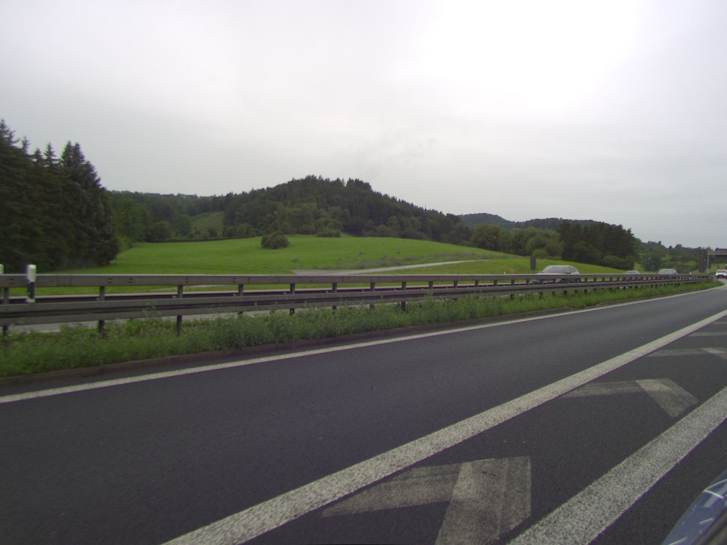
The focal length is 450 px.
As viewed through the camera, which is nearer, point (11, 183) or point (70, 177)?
point (11, 183)

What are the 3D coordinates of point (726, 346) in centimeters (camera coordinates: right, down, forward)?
(717, 140, 904)

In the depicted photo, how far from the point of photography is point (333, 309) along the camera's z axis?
35.7ft

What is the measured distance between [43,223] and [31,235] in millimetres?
2399

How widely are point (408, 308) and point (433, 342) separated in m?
3.65

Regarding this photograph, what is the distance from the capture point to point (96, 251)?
60453 millimetres

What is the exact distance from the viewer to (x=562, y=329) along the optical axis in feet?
37.3

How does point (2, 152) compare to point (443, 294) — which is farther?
point (2, 152)

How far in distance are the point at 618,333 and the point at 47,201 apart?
62507 mm

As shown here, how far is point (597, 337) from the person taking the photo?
396 inches

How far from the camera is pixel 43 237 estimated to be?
5007cm

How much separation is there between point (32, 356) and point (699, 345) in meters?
11.5

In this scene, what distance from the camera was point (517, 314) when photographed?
15.1 metres

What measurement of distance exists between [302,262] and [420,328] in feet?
164

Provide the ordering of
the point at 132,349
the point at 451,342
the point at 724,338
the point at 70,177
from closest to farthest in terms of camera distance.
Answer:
the point at 132,349, the point at 451,342, the point at 724,338, the point at 70,177

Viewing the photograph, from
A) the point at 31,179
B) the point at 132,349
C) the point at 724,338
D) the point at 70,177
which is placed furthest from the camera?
the point at 70,177

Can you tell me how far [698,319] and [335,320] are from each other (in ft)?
38.6

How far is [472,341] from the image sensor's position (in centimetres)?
932

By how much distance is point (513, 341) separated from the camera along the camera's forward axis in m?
9.26

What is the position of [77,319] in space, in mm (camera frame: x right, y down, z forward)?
(-4532, 721, 7085)

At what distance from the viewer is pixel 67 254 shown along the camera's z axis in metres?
56.5

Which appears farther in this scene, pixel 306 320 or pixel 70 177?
pixel 70 177

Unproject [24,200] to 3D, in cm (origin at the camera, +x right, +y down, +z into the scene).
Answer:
(-3470, -705, 4553)
